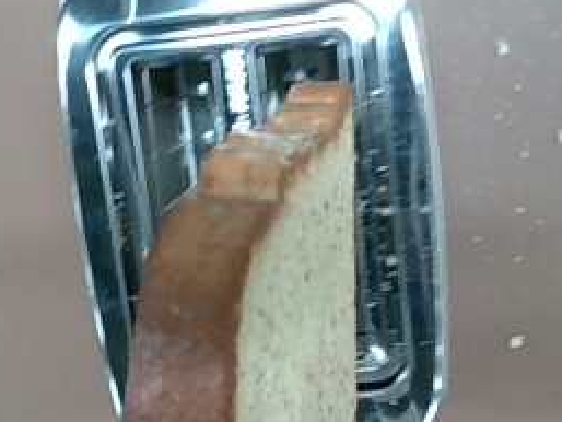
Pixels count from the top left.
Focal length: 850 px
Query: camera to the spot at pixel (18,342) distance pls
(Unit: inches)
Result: 22.1 in
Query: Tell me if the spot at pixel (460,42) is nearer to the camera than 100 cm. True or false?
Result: True
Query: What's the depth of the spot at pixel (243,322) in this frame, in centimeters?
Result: 13.6 cm
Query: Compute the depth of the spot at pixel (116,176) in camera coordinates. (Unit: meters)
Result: 0.351 m
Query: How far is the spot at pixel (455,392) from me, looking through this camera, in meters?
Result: 0.552 m
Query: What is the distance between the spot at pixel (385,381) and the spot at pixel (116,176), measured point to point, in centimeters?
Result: 14.5 cm
